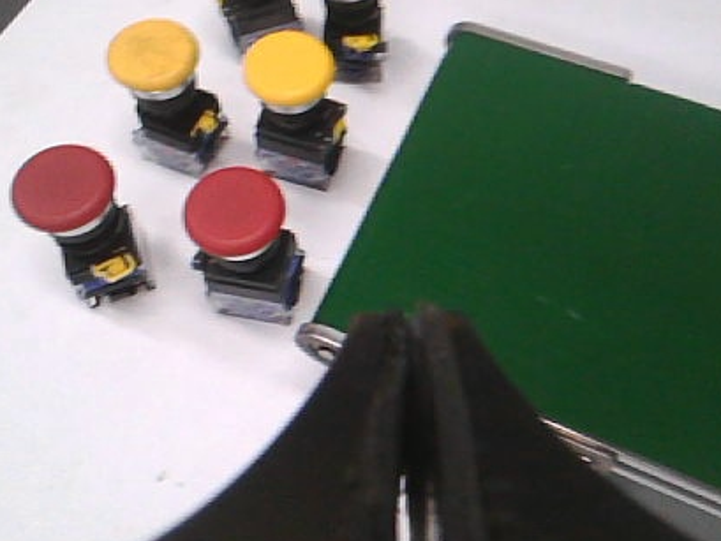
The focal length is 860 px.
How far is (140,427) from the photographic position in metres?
0.366

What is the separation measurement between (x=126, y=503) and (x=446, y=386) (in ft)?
0.935

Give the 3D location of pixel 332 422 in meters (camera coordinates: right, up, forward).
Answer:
(-0.003, -0.015, 0.090)

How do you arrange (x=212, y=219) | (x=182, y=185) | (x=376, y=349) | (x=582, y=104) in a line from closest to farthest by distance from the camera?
(x=376, y=349)
(x=212, y=219)
(x=582, y=104)
(x=182, y=185)

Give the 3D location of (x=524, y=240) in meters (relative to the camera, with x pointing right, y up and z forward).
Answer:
(0.061, 0.011, 0.319)

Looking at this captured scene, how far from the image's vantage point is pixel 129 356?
0.379 meters

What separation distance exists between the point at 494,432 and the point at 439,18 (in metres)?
0.399

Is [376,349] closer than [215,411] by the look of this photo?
Yes

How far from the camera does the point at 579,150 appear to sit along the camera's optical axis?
33.5 cm

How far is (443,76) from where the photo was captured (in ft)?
1.161

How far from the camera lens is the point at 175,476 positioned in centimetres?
35.6

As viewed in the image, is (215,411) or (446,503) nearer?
(446,503)

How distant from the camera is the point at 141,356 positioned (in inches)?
14.91

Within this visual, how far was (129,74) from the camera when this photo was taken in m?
0.353

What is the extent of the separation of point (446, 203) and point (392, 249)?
0.029m

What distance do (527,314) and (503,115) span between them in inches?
3.41

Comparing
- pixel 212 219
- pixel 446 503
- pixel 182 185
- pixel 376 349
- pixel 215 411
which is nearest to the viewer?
pixel 446 503

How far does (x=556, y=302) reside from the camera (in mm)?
308

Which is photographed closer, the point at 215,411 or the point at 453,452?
the point at 453,452

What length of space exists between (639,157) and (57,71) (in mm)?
297

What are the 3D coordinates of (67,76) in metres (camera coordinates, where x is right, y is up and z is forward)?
(-0.151, 0.100, 0.448)

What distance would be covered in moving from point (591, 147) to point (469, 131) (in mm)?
49

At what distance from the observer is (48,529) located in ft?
1.147
